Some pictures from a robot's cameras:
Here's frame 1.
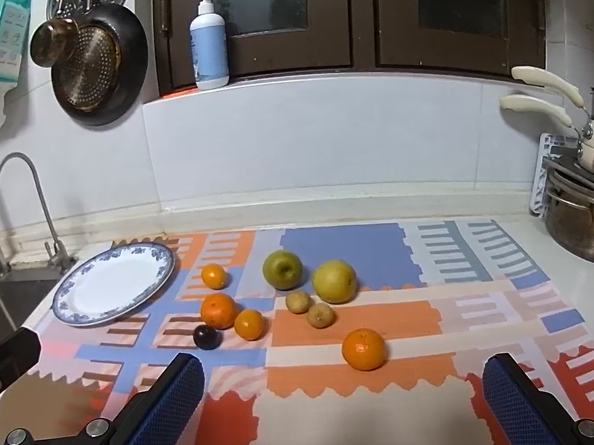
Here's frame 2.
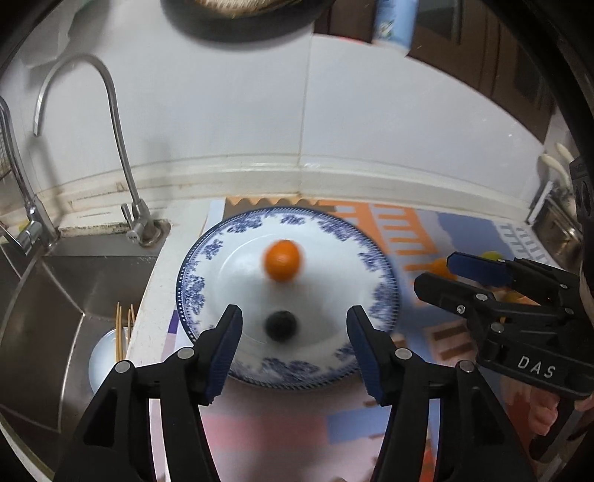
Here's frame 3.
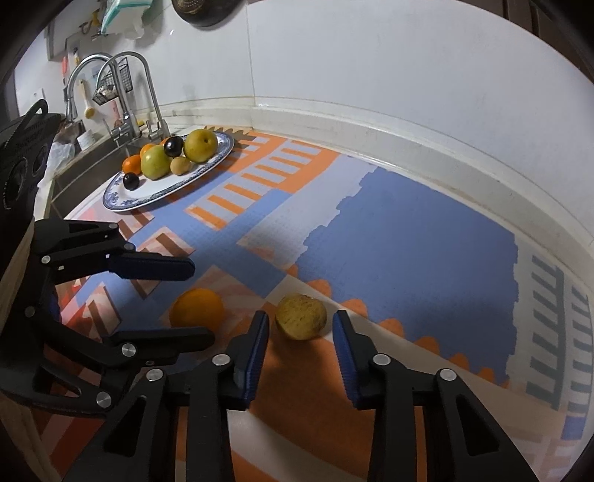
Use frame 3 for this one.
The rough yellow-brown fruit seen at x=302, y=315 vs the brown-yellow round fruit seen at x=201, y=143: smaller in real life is the rough yellow-brown fruit.
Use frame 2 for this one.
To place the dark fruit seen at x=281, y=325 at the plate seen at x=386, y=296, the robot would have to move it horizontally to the right in the image.
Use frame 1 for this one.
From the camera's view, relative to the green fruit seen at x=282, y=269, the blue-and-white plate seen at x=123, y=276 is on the left.
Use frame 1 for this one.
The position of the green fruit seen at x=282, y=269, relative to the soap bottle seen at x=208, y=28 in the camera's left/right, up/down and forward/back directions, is 14 cm right, 37 cm down and 2 cm back.
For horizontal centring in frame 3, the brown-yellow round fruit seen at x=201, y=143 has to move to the right.
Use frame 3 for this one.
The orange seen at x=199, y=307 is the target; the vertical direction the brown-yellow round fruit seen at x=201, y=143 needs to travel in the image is down.
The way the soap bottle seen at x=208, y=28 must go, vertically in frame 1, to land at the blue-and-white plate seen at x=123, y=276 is down.
